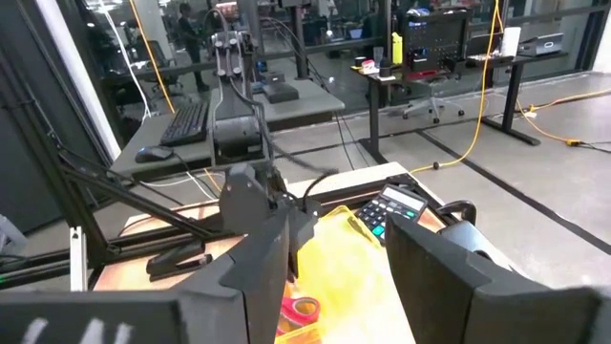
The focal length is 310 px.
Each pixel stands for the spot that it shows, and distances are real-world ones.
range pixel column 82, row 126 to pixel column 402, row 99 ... 3.39 meters
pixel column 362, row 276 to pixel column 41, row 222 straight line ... 2.80 meters
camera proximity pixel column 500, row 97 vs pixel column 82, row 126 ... pixel column 82, row 126
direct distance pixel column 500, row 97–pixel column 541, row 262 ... 2.94 meters
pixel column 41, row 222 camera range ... 2.33 meters
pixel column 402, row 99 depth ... 3.80 meters
